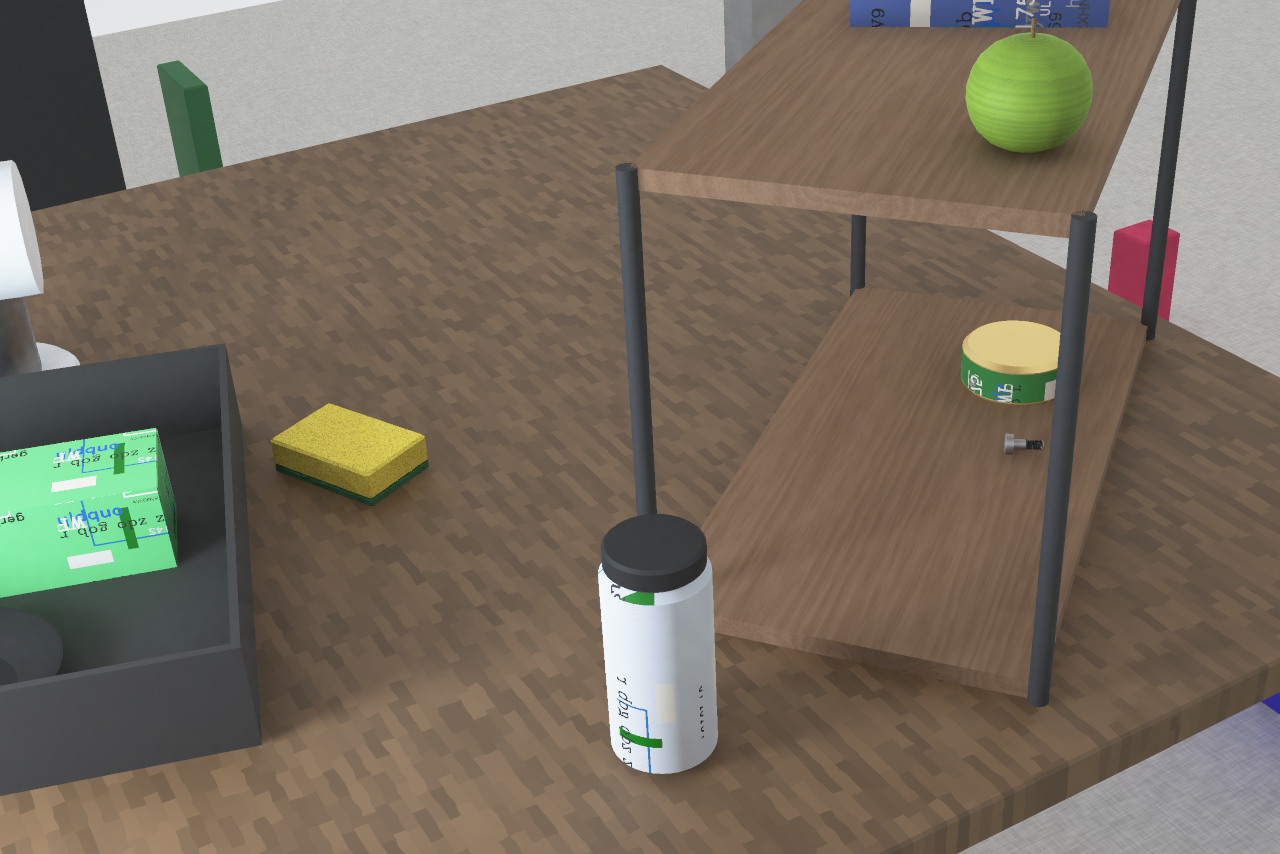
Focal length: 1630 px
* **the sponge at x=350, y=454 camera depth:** 122 centimeters
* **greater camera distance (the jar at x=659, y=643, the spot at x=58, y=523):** the spot at x=58, y=523
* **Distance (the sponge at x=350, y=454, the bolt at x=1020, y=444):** 50 centimeters
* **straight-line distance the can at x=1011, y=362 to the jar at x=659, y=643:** 48 centimeters
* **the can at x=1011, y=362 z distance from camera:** 125 centimeters
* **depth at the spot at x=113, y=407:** 129 centimeters
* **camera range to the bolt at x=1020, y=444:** 120 centimeters
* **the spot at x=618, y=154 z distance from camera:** 180 centimeters
